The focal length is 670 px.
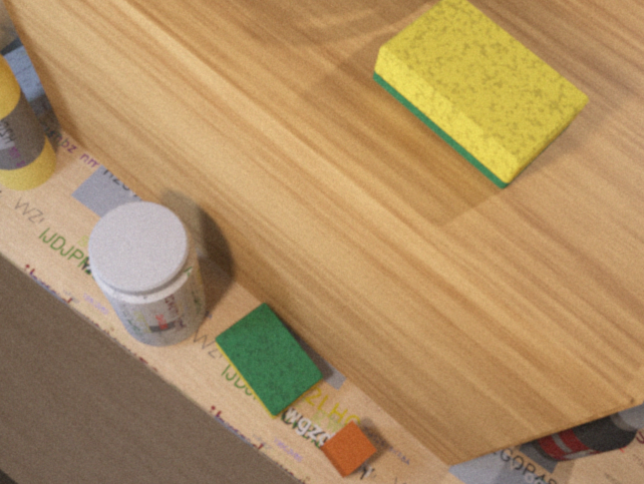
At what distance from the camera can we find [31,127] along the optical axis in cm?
59.2

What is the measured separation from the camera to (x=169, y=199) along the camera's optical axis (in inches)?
23.15

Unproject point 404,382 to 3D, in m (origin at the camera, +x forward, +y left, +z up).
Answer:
(0.503, -0.062, -0.106)

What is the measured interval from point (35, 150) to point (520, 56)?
1.491ft

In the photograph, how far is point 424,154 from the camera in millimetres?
345

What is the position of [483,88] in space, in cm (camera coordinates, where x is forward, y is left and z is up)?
(33.4, -8.1, 7.7)

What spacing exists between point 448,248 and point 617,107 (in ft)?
0.448

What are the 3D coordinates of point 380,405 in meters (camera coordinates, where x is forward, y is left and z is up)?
(0.595, -0.052, -0.146)

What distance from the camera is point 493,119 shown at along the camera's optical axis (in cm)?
32.7

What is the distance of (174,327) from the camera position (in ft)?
1.828

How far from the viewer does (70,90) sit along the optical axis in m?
0.561

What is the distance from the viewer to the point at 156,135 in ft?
1.611

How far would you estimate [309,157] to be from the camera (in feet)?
1.139

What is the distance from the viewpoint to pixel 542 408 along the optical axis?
1.210 ft
